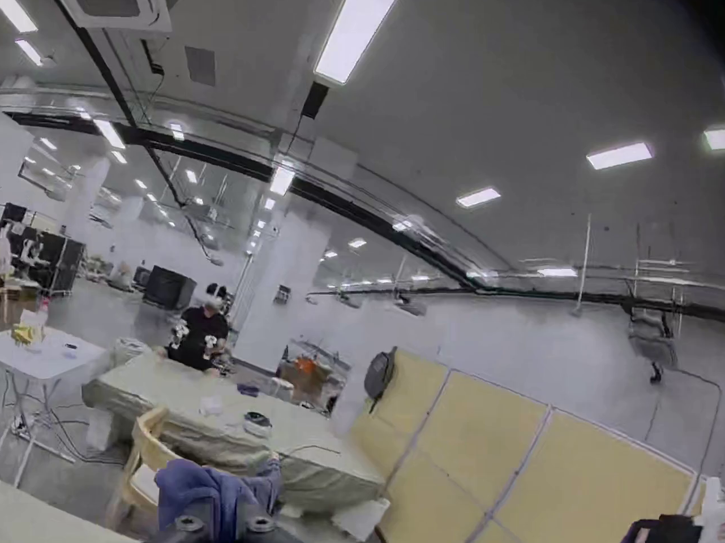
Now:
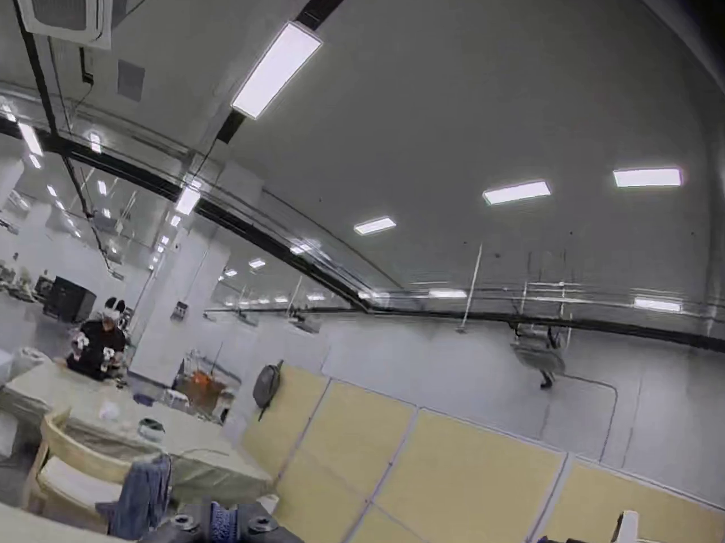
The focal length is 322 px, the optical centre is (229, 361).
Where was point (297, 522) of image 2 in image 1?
[406, 530]
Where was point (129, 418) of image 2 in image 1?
[233, 412]
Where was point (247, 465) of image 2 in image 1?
[358, 465]
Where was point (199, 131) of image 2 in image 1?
[282, 110]
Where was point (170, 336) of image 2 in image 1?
[273, 321]
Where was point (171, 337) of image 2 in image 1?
[275, 322]
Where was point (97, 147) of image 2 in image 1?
[180, 135]
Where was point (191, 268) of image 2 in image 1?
[291, 250]
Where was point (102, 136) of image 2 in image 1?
[183, 123]
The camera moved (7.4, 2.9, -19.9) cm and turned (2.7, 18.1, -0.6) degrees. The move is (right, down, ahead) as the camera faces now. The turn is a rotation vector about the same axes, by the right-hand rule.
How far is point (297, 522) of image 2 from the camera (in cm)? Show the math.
Same point in image 1: (406, 530)
Lens distortion: too large to triangulate
Depth: about 222.0 cm
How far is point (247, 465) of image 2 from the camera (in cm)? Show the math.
Same point in image 1: (358, 465)
Lens distortion: too large to triangulate
Depth: about 237.6 cm
